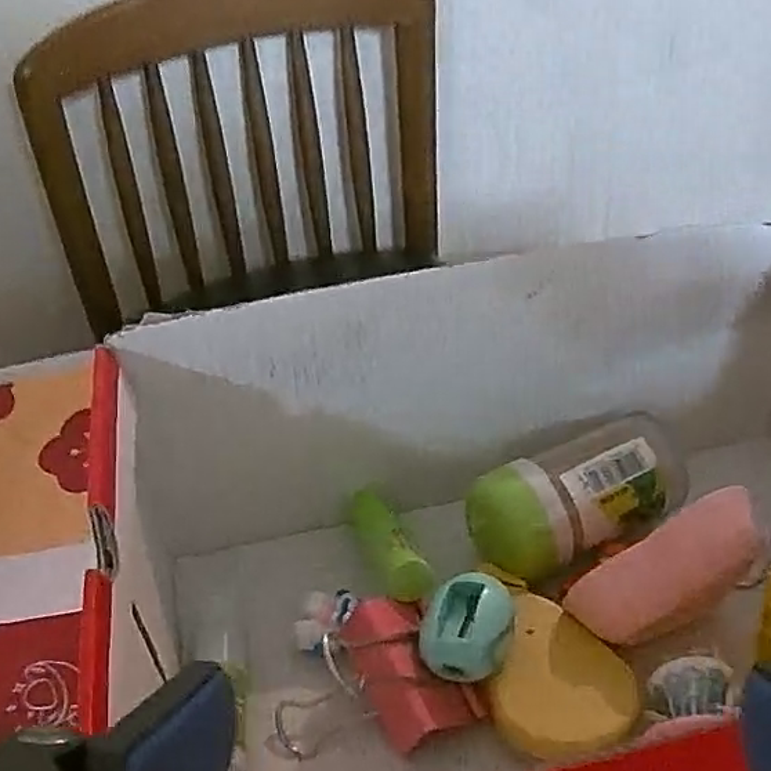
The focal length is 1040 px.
If x increases rightward in the image, is the image x of the teal sharpener minus the image x of the pink pouch positive or negative?
Answer: Negative
Which should a helper touch first if told to work through the objects from left to right in this photo, the green-capped jar or the green tube?
Answer: The green tube
A person faces the camera. To push the pink pouch toward the green tube, which way should they slide it, their right or left?
Answer: Right
The green-capped jar would vanish from the frame earliest under a pan in which direction, right or left?
Answer: Left
